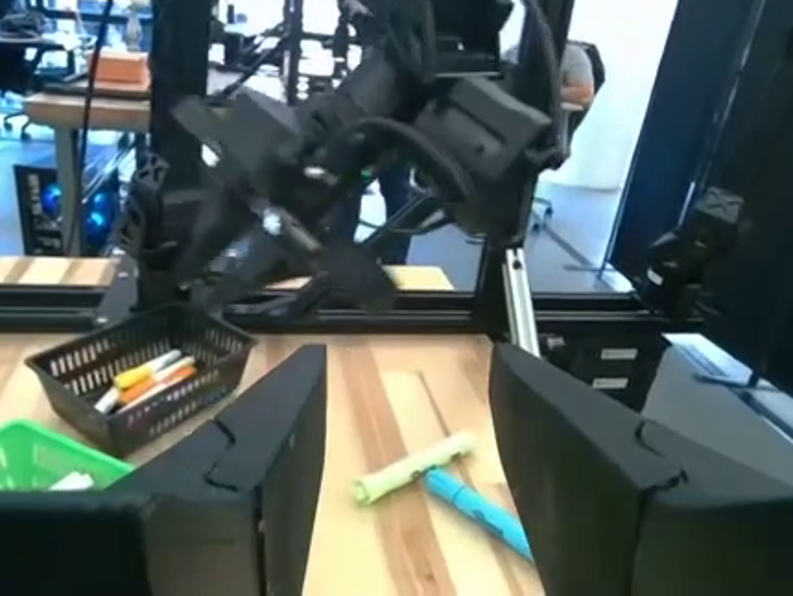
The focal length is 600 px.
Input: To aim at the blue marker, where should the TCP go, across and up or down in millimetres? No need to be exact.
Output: 82mm right, 249mm down
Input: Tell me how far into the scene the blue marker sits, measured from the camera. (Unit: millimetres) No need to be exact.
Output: 417mm
